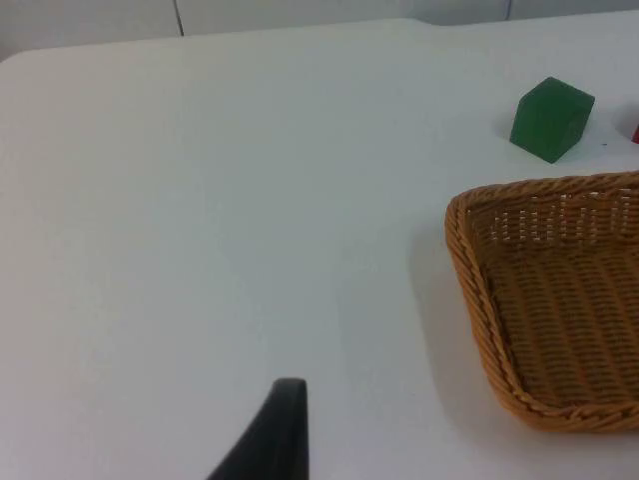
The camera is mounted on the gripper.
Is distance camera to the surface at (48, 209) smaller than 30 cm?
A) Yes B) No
B)
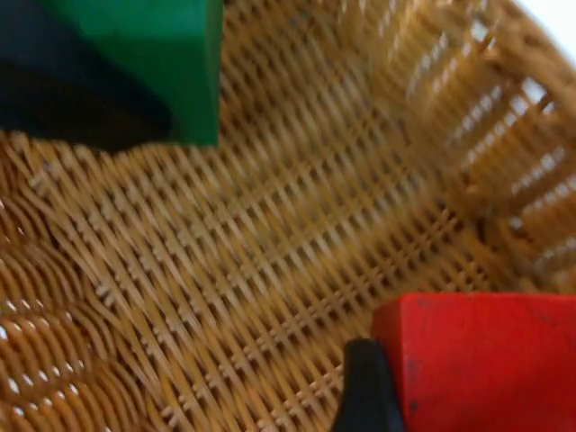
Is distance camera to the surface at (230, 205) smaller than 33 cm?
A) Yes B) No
A)
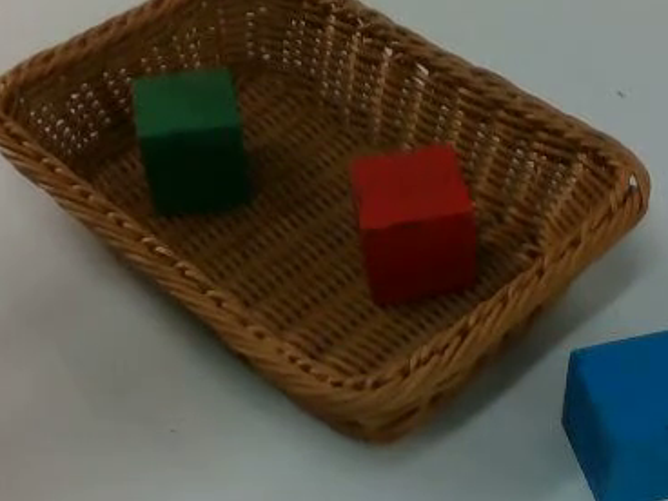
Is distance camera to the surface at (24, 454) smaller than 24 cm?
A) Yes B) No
B)
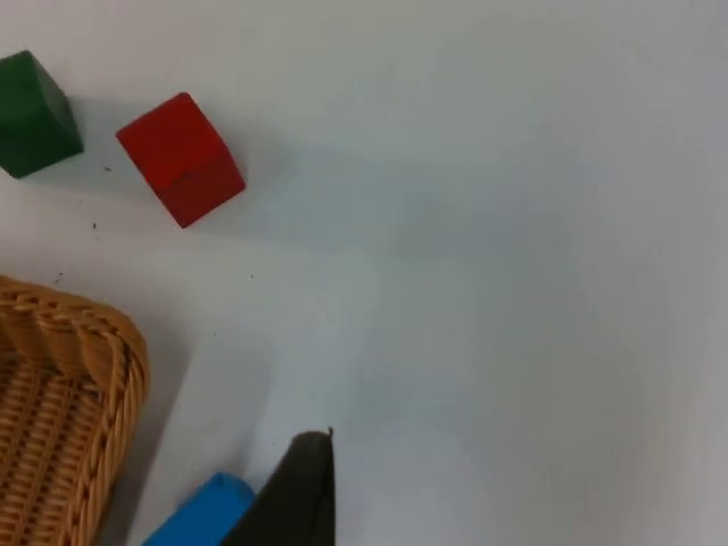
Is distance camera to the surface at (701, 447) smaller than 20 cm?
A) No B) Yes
A)
